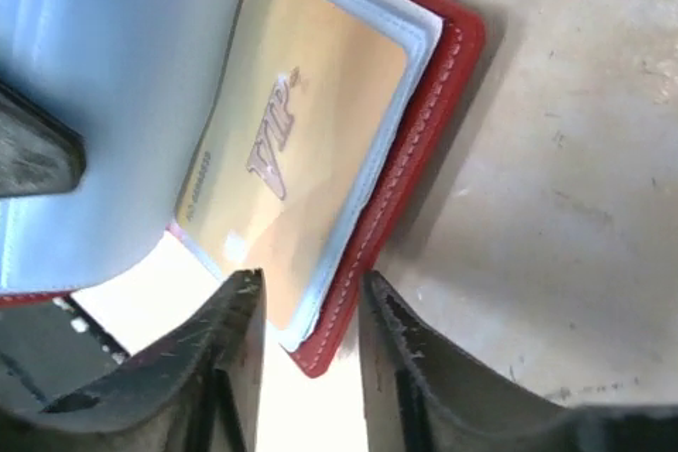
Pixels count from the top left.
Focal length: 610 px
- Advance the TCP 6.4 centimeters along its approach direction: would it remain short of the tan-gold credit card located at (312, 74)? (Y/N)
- N
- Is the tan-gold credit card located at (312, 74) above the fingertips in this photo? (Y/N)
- Y
